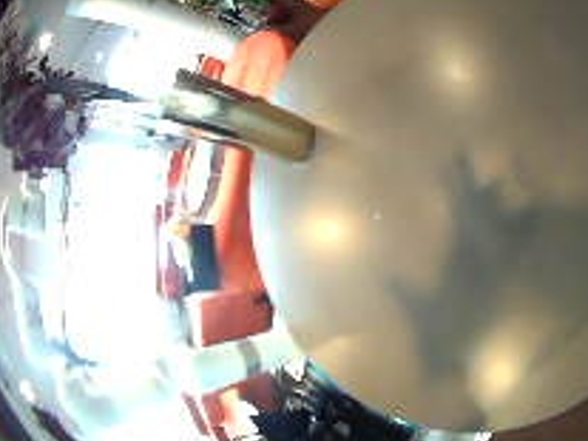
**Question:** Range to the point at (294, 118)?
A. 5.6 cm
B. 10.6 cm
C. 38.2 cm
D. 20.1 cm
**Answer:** C. 38.2 cm

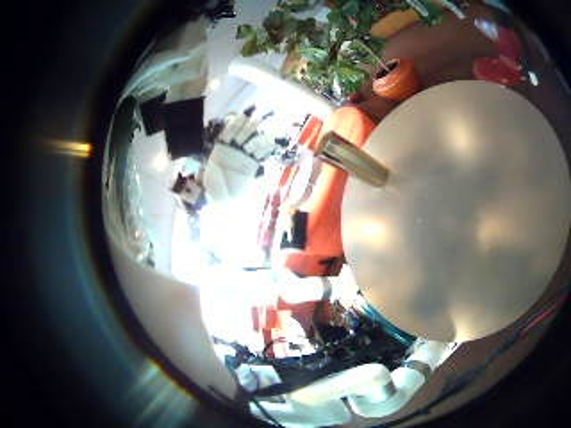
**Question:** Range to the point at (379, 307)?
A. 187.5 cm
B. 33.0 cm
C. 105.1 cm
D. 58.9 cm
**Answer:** B. 33.0 cm

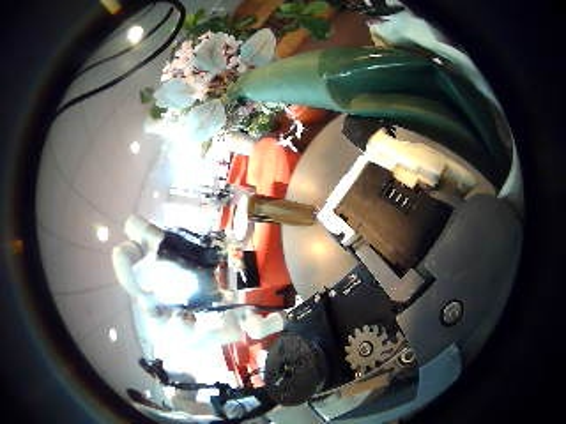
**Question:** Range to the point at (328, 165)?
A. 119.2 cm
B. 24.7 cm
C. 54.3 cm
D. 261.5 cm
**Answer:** C. 54.3 cm

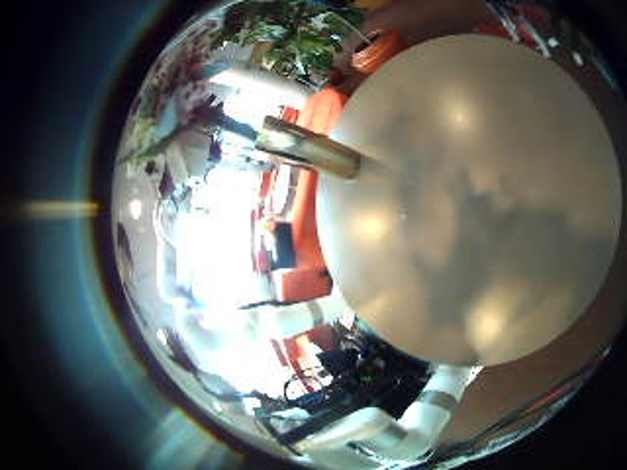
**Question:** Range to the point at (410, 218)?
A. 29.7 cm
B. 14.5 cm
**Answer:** A. 29.7 cm

